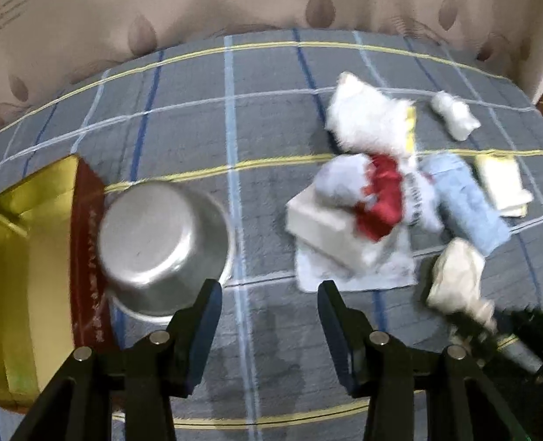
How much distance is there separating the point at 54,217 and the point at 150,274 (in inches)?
6.94

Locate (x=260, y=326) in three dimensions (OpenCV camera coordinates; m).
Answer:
(-0.008, 0.078, 0.186)

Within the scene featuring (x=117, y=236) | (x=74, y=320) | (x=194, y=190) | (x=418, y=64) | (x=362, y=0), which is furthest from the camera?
(x=418, y=64)

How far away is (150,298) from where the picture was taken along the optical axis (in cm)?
17.5

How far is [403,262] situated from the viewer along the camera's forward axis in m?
0.20

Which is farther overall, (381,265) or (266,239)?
(266,239)

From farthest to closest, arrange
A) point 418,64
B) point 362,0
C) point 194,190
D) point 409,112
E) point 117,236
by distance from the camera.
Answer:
point 418,64 > point 362,0 > point 194,190 > point 409,112 > point 117,236

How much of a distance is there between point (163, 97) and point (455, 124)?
0.37 metres

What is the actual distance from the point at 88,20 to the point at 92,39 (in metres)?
0.04

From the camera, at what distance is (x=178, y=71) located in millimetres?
322

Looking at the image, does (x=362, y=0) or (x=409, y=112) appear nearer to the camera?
(x=409, y=112)

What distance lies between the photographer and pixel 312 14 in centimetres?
33.3

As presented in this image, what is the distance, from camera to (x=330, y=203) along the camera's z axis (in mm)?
174

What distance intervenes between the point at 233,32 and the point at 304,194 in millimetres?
328

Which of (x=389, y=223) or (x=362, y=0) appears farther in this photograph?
(x=362, y=0)

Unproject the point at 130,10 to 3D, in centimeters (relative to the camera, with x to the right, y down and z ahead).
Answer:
(-20.8, -31.0, 26.3)

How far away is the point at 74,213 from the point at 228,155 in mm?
155

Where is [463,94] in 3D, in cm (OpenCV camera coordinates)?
(31.6, -20.4, 31.9)

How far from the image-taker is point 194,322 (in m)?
0.09

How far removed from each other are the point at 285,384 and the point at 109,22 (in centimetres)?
50.1

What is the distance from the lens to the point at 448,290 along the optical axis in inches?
6.56

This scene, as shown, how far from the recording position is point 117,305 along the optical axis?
191mm

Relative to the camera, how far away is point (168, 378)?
6.4 cm
